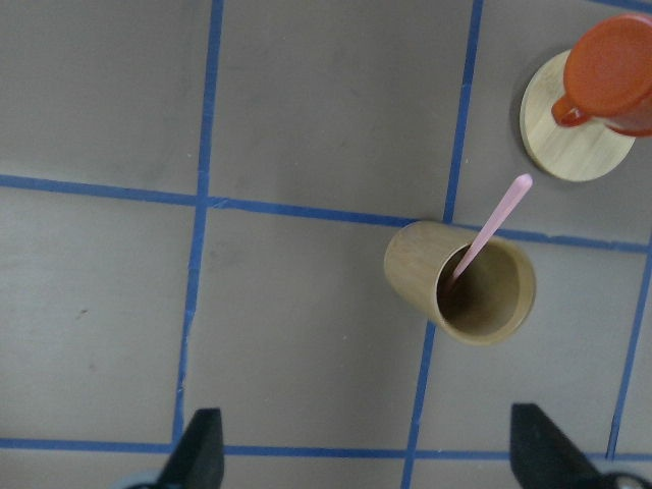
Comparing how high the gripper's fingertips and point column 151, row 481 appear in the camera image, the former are higher.
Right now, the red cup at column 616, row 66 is 291 mm from the gripper tips.
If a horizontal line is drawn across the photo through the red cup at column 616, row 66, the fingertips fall below it.
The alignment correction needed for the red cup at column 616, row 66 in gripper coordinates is 178 mm right and 157 mm up.
